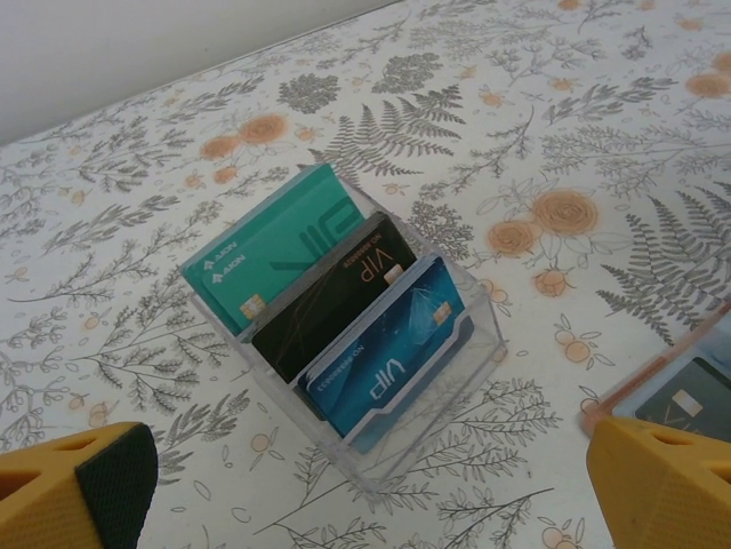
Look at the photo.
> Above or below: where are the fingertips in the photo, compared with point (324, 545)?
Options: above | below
above
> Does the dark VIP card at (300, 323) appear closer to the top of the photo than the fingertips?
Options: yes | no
yes
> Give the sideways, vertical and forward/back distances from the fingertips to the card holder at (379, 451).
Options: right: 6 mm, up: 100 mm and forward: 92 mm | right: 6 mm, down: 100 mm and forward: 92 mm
right: 6 mm, down: 100 mm and forward: 92 mm
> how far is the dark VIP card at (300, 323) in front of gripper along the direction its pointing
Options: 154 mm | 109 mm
109 mm
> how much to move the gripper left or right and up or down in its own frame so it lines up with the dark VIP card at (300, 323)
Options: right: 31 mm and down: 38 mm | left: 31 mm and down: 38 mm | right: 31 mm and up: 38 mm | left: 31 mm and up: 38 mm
left: 31 mm and down: 38 mm
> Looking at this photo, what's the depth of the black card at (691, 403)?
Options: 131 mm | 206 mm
206 mm
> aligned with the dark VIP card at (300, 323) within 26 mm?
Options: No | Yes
No
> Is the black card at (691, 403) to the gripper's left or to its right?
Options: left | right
right
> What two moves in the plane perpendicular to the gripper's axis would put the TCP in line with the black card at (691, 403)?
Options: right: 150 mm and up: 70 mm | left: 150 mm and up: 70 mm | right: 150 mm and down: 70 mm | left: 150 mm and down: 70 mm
right: 150 mm and down: 70 mm
